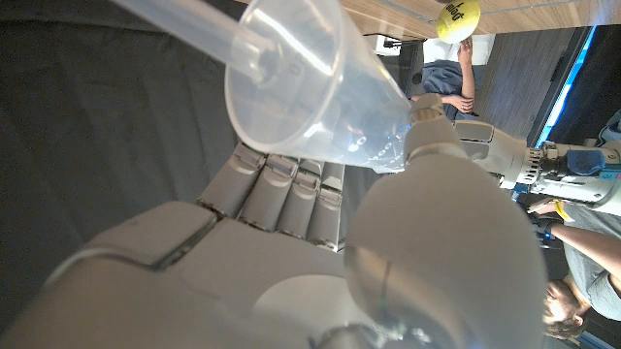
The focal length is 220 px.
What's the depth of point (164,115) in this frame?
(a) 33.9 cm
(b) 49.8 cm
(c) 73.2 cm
b
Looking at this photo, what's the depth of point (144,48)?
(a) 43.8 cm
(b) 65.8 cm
a
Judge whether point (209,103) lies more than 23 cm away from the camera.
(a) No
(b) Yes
b
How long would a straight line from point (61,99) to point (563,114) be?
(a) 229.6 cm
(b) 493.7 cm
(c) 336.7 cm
a
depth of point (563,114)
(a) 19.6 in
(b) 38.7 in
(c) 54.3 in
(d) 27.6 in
c
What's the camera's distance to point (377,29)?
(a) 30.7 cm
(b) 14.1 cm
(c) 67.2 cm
c
